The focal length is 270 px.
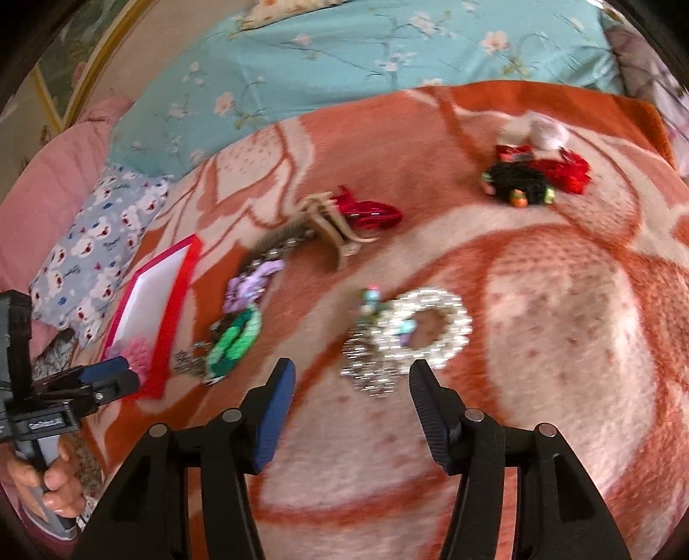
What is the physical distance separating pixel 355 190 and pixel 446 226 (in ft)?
0.49

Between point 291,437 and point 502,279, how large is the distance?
0.592 feet

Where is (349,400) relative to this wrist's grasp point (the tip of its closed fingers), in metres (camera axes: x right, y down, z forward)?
(-0.001, 0.029, 0.027)

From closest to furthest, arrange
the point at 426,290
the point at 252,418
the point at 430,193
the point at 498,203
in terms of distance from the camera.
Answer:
1. the point at 252,418
2. the point at 426,290
3. the point at 498,203
4. the point at 430,193

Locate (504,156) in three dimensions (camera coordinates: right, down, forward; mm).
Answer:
(165, -148, 219)

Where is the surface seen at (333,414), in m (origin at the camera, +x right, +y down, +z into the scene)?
(-0.010, 0.073, 0.153)

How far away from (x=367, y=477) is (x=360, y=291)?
14.0cm

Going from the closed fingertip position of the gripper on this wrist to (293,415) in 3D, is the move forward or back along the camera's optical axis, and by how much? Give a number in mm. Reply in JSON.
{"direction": "forward", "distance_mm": 34}

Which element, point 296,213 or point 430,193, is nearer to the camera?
point 430,193

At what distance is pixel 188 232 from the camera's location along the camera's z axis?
0.47 meters

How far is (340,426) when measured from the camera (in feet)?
0.48

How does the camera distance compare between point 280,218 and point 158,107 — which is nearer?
point 280,218

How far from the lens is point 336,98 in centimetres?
41.7

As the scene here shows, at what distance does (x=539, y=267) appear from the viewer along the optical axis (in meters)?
0.16

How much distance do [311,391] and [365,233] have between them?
0.16 m

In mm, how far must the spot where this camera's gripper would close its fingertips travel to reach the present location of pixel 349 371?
43

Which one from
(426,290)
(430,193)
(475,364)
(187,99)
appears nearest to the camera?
(475,364)

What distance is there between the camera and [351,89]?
1.307 feet

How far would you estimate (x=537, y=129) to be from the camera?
207 millimetres

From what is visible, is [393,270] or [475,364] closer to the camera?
[475,364]

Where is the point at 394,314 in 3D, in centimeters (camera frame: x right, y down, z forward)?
(2.9, 1.2, 17.0)

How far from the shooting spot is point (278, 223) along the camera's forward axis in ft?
1.25

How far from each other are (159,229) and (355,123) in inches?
21.78

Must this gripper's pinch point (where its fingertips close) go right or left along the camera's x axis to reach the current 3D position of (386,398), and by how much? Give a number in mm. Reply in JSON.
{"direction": "right", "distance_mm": 21}

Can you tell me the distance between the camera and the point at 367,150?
0.35 meters

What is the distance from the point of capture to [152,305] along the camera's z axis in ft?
1.21

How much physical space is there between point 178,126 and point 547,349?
2.632 ft
